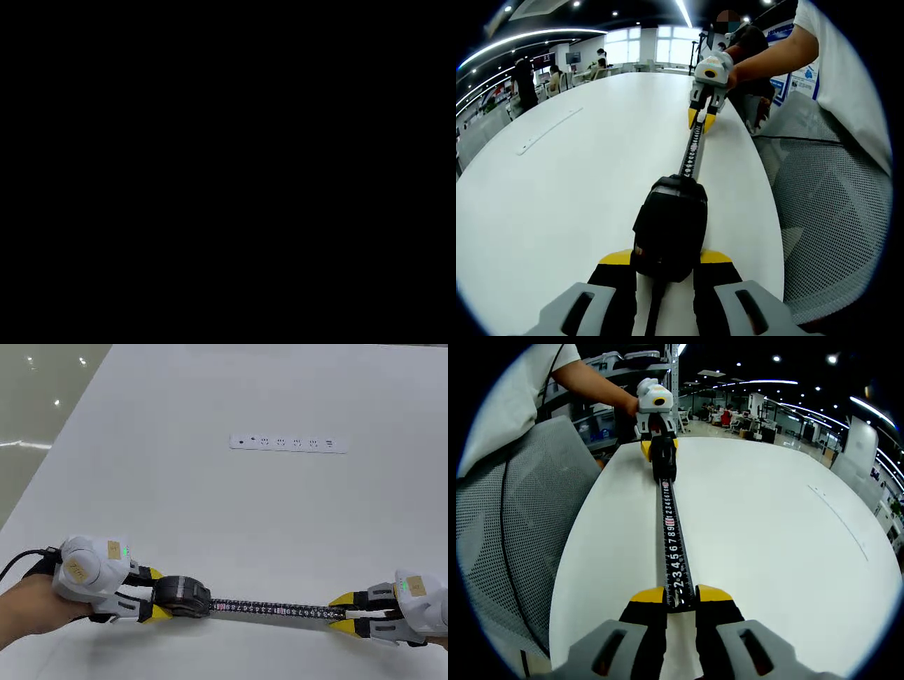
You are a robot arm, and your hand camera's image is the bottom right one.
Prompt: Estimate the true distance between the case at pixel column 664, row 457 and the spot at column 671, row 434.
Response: About 9.3 cm.

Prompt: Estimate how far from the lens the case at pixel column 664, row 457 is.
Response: Approximately 25.1 cm.

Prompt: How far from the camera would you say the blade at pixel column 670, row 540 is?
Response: It's about 16.0 cm away.

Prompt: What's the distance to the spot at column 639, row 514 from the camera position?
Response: Maybe 21.7 cm.

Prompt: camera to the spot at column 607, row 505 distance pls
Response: Roughly 23.4 cm.

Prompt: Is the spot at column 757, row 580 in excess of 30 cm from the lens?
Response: No

